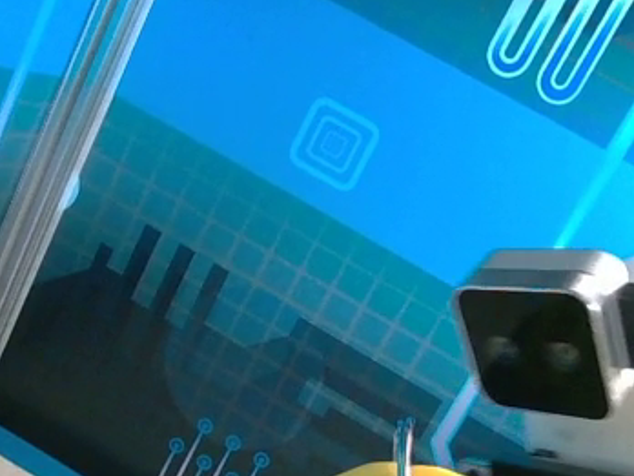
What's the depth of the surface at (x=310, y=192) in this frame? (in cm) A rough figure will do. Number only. 73
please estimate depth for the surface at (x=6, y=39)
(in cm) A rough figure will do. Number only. 65
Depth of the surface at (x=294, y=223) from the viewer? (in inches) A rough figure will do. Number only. 29
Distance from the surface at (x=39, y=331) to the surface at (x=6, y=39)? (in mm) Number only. 338
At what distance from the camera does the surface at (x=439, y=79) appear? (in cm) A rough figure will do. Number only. 68
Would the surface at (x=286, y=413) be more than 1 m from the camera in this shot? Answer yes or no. no
